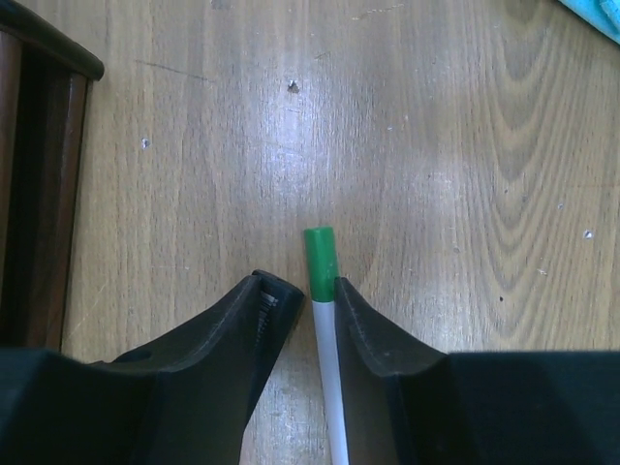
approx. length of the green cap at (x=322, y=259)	3 centimetres.
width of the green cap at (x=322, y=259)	1 centimetre.
